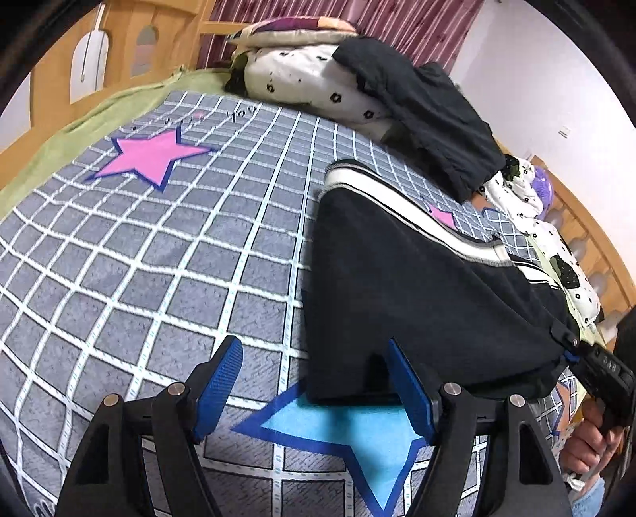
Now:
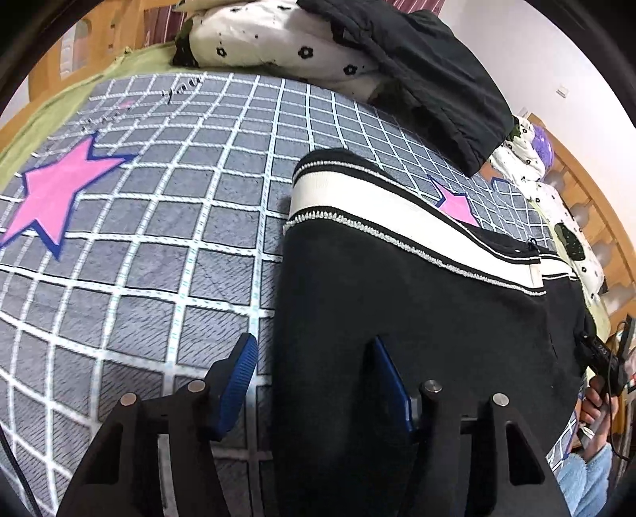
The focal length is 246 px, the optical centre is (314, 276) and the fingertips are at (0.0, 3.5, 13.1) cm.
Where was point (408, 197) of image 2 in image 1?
[402, 196]
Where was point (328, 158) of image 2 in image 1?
[347, 163]
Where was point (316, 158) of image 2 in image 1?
[339, 163]
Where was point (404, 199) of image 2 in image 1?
[400, 196]
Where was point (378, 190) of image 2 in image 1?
[378, 187]
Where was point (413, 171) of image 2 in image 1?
[409, 192]
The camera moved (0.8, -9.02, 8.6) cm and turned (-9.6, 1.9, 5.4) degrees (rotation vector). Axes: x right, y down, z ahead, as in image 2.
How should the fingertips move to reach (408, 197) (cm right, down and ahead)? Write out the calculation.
In image 1: (402, 196)
Lens distortion: too large to triangulate
Estimated depth ≈ 15.0 cm
Right of the camera ≈ 6.3 cm
Down from the camera ≈ -5.3 cm
Offset = (right, down, depth) - fingertips = (6.3, -5.3, 15.0) - (0.0, 3.5, 13.1) = (6.3, -8.8, 1.9) cm
Is that point where the fingertips would close? no
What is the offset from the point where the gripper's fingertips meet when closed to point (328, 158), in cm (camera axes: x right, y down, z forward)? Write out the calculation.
In image 1: (347, 163)
Lens distortion: too large to triangulate
Estimated depth ≈ 13.8 cm
Right of the camera ≈ 0.9 cm
Down from the camera ≈ -7.2 cm
Offset = (right, down, depth) - fingertips = (0.9, -7.2, 13.8) - (0.0, 3.5, 13.1) = (0.9, -10.7, 0.7) cm
Is that point where the fingertips would close? no
